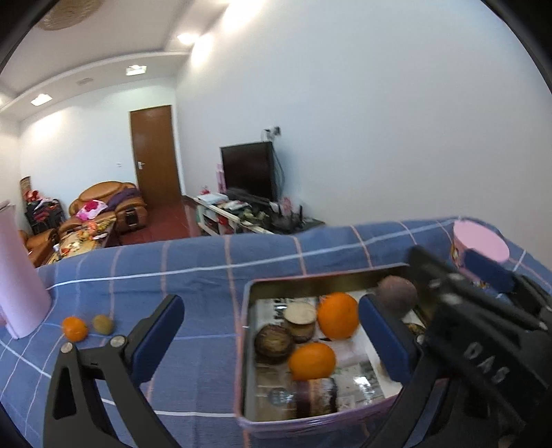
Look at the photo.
> Could you work out the distance between the dark fruit at 273,343 and the desk at 207,276? (in cm)
12.3 cm
> Could you work out the distance between the greenish fruit at 102,324 and the surface at 228,62? (in cm)
244.2 cm
> Could you work out the distance between the surface at 422,212 and the surface at 116,247? (in cm)
112.9 cm
> Could you work out the distance between the surface at 165,69 and the surface at 370,248? (in cm)
447.6 cm
> Could you work out the distance between the surface at 100,202 and the surface at 92,289? (in cm)
334.7 cm
> What's the camera depth reading for the greenish fruit at 102,324? (in cm)
18.6 cm
> camera distance: the desk at 207,276 less than the dark fruit at 273,343?
no
> Let me know whether the surface at 165,69 is farther from the camera than 100 cm.
yes
